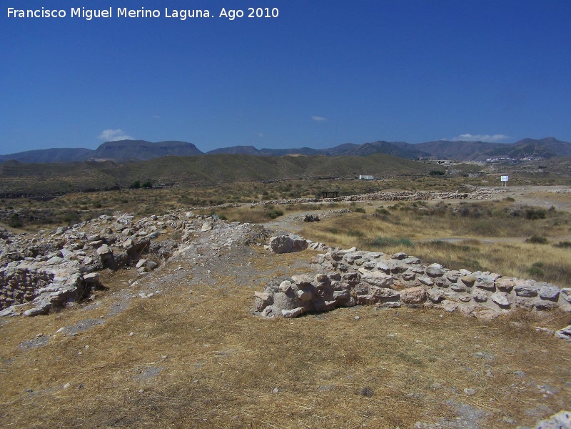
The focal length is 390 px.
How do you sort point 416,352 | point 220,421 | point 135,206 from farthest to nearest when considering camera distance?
1. point 135,206
2. point 416,352
3. point 220,421

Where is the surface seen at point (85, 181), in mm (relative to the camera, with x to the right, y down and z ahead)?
(-37474, -6079, 73812)

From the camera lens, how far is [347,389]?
5.23m

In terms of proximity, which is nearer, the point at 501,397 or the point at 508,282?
the point at 501,397

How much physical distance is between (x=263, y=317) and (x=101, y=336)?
3.14 meters

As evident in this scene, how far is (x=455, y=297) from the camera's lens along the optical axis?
7.97 meters

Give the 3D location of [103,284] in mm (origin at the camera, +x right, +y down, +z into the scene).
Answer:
(-5315, 2036, 11539)

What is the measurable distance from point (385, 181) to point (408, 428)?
7196 centimetres

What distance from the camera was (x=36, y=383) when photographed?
6.14 metres

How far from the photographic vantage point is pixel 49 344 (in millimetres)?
7602

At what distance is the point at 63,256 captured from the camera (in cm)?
1336

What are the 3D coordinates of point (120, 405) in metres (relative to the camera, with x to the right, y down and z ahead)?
(-2.16, 2.49, 5.14)

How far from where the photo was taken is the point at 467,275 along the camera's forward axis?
805cm

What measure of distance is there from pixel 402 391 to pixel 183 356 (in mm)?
3506

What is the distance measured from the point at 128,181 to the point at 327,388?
260ft

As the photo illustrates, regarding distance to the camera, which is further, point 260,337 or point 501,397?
point 260,337

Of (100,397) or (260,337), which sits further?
(260,337)

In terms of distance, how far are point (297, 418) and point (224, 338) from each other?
2775 millimetres

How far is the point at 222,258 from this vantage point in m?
12.2

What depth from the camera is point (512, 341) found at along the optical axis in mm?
6402

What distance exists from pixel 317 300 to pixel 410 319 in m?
1.86

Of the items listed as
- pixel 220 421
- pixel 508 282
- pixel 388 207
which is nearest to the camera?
pixel 220 421

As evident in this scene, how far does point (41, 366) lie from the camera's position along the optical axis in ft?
22.0
